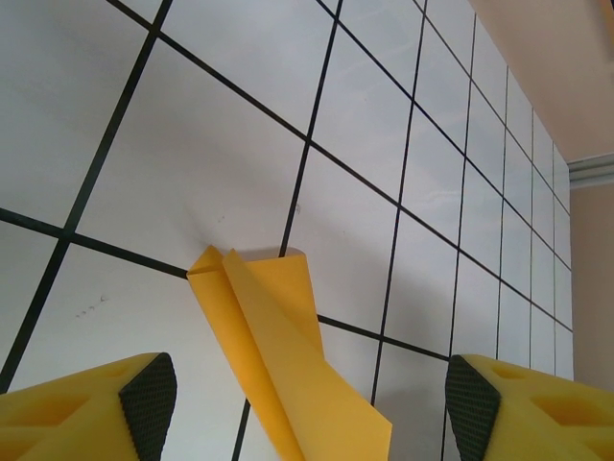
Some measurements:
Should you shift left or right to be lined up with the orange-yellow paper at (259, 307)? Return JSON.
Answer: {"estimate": "left"}
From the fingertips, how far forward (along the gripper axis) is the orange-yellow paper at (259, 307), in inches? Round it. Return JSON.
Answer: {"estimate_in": 3}
